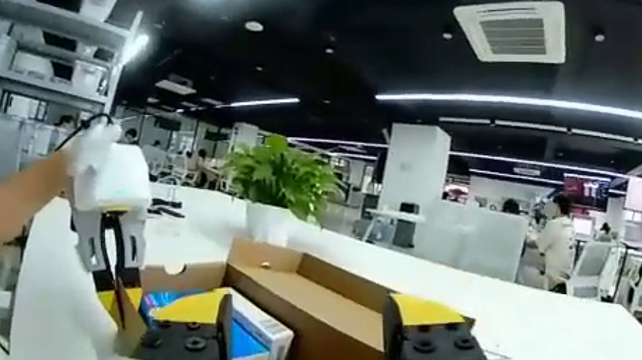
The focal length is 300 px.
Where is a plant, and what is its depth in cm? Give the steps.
Position in the image: (276, 174)
Endpoints: (230, 155), (334, 193)
Size in the image = √((334 - 230)² + (193 - 155)²) = 111 px
Real size ≈ 33.1 cm
Distance = focal length × real size / size in the image = 300 × 33.1 / 111 = 89.5 cm
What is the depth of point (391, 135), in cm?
527.2
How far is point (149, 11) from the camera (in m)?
3.132
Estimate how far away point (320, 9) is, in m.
2.699
